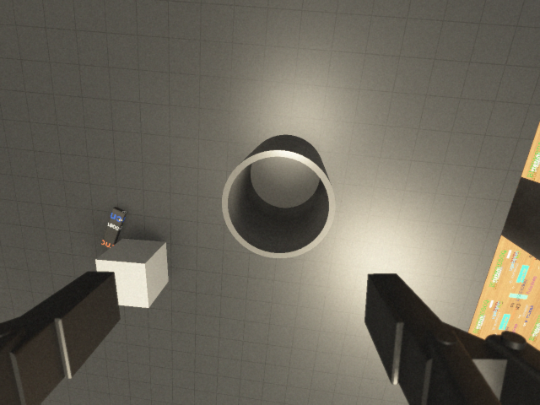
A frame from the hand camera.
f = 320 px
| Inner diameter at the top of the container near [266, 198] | 7.4cm |
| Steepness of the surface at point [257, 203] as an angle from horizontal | 90° |
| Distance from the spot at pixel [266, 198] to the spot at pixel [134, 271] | 15.7cm |
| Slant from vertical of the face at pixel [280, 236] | 0° |
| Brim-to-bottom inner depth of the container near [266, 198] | 10.7cm |
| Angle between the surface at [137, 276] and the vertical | 90° |
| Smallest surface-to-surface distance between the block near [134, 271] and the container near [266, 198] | 12.3cm |
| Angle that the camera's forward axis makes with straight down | 18° |
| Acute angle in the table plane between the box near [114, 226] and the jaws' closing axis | 64° |
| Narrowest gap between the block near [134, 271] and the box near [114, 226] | 0.5cm |
